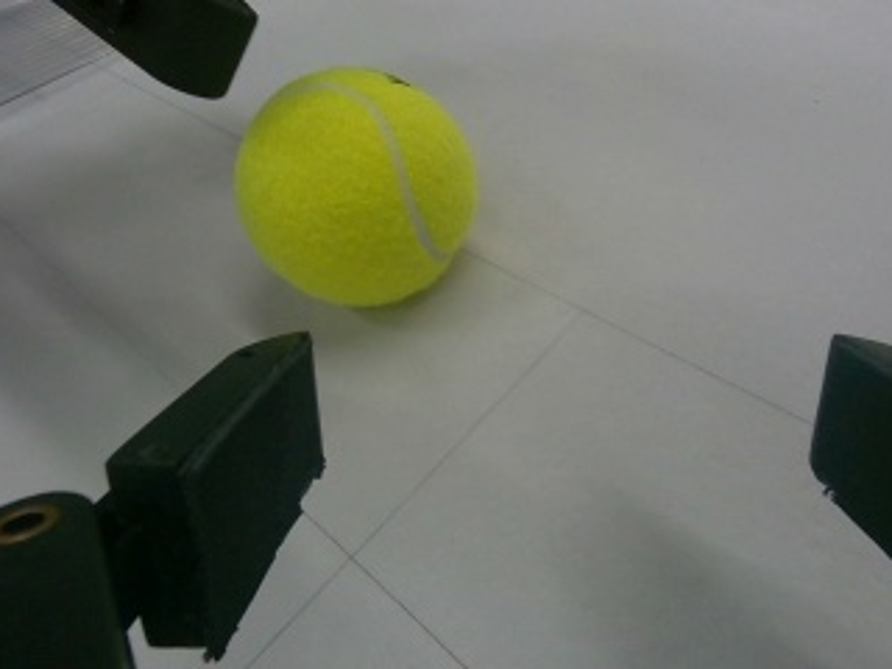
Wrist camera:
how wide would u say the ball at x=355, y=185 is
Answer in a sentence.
The real-world width of the ball at x=355, y=185 is close to 6.1 centimetres.

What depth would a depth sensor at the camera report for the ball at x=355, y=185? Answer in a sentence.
The range from the camera to the ball at x=355, y=185 is 14.5 centimetres.

